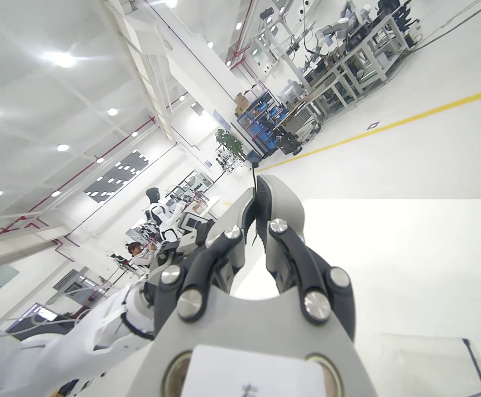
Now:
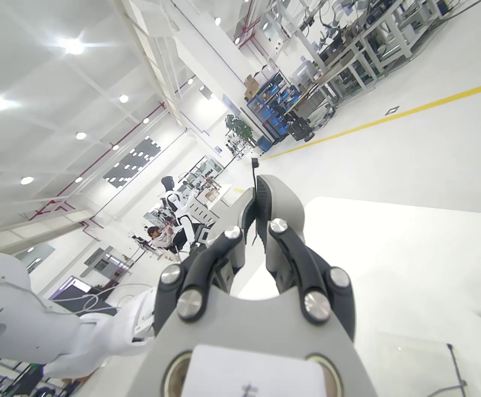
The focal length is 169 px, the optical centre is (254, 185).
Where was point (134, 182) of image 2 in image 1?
[118, 197]
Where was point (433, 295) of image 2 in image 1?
[436, 285]
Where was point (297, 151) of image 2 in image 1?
[285, 164]
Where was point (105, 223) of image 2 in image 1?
[81, 241]
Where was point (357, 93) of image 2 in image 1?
[340, 111]
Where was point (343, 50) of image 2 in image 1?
[326, 73]
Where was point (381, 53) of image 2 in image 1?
[360, 76]
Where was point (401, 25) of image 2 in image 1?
[376, 53]
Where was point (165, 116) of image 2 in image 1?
[155, 130]
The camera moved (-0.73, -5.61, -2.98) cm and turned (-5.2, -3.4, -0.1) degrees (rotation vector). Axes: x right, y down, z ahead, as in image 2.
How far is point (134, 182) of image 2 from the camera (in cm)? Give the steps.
Match in image 1: (118, 197)
Lens distortion: small
With the camera's turn undone = (118, 197) rotated by (5.2, 3.4, 0.1) degrees = (134, 181)
Parallax in y = 181 - 182 = -1 px, too small to triangulate
Depth ≈ 686.3 cm
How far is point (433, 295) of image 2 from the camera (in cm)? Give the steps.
Match in image 1: (436, 285)
Lens distortion: small
With the camera's turn undone = (436, 285) rotated by (5.2, 3.4, 0.1) degrees = (449, 271)
Parallax in y = 271 - 295 = -24 px
Pixels from centre = 271 - 185 = 86 px
Depth = (focal length * move down - pixels from centre * move ahead) / parallax = (169 * (-5.61) - 86 * (-2.98)) / (-24) = (-948.09 - (-256.28)) / (-24) = -691.81 / (-24) = 28.8 cm
